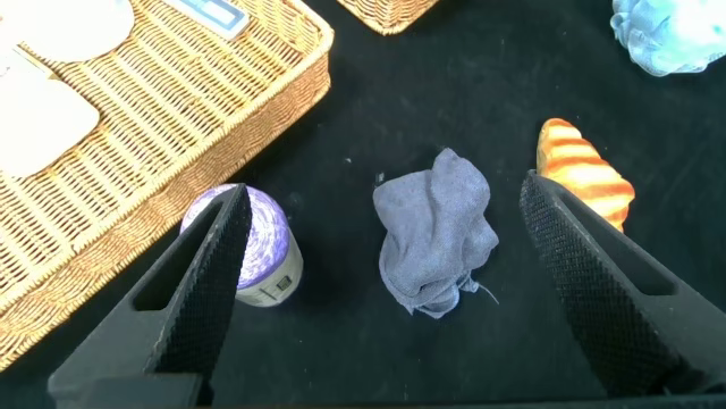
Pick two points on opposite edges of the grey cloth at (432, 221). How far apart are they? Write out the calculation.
Physical size ≈ 11.8 cm
Endpoints: (424, 170), (448, 311)
Apparent size = √((448 − 424)² + (311 − 170)²) = 143 px
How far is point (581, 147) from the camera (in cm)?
33.4
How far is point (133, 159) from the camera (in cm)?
33.2
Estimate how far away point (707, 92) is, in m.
0.42
